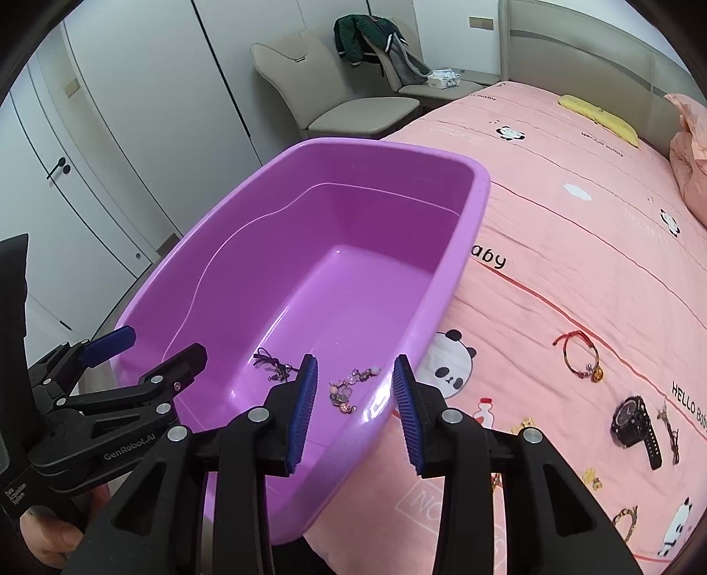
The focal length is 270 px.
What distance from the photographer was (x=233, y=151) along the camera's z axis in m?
1.012

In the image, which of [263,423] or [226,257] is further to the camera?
[226,257]

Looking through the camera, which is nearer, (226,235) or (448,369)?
(226,235)

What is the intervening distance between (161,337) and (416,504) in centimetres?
32.5

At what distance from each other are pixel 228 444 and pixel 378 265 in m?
0.365

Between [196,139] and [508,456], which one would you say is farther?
[196,139]

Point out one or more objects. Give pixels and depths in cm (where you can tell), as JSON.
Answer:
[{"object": "black wristwatch", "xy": [636, 419]}, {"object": "beaded charm bracelet", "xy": [348, 389]}, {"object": "pink bedspread", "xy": [574, 265], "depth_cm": 34.3}, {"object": "purple plastic tub", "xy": [459, 247], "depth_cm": 16.8}]

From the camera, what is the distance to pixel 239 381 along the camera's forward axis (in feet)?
1.123

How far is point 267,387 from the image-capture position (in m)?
0.332

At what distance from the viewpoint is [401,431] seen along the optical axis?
10.88 inches

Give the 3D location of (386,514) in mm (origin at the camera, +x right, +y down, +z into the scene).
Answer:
(33, 228, 224)

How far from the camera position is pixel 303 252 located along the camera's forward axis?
1.288 feet

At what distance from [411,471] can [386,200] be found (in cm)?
32.2

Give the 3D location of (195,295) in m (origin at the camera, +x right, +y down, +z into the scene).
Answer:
(-0.179, -0.006, 0.265)

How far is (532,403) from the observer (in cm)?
25.5

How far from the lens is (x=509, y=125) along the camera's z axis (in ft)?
2.110

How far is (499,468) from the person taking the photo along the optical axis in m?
0.065

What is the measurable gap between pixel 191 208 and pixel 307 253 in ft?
3.207
